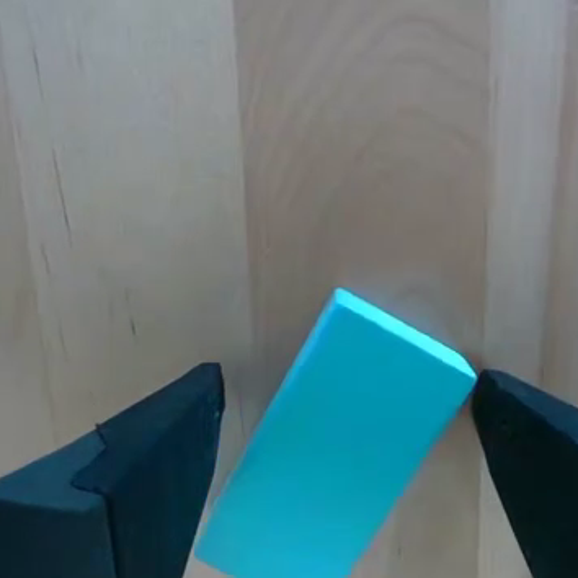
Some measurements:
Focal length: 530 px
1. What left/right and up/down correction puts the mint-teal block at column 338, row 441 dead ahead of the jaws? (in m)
left 0.003 m / down 0.004 m
